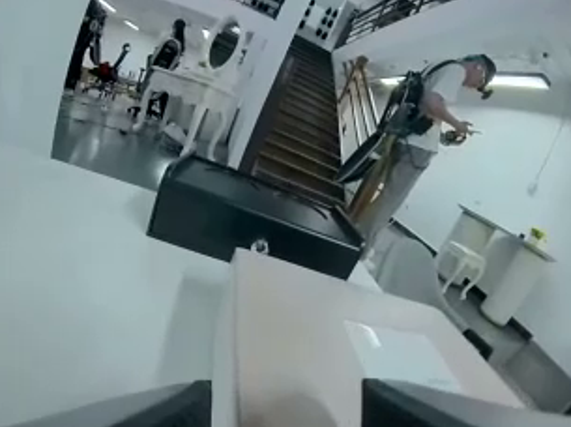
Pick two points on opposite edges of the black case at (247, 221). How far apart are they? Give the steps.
Actual size ≈ 24.4 cm
Edges: (157, 191), (358, 258)
Size in pixels = sqrt((358 - 157)^2 + (258 - 191)^2) = 212 px
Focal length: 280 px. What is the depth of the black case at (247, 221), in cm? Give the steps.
Distance = focal length * actual size / size in pixels = 280 * 24.4 / 212 = 32.2 cm
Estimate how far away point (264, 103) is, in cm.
250.4
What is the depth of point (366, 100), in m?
3.871
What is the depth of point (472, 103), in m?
3.358
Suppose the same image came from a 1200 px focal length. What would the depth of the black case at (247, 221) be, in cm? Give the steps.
Distance = focal length * actual size / size in pixels = 1200 * 24.4 / 212 = 138.1 cm
